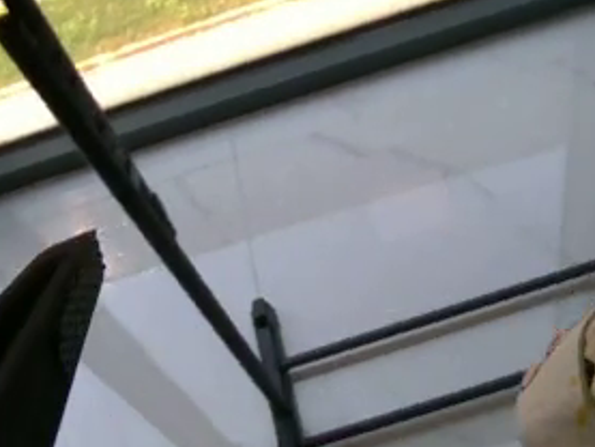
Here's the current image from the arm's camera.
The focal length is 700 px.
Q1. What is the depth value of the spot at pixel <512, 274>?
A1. Approximately 1.09 m

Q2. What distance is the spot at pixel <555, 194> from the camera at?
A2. Approximately 1.15 m

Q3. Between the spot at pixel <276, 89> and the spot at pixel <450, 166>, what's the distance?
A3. Approximately 0.35 m

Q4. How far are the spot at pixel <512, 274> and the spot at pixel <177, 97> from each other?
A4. Approximately 0.69 m

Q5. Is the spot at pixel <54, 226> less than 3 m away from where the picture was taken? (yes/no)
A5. Yes

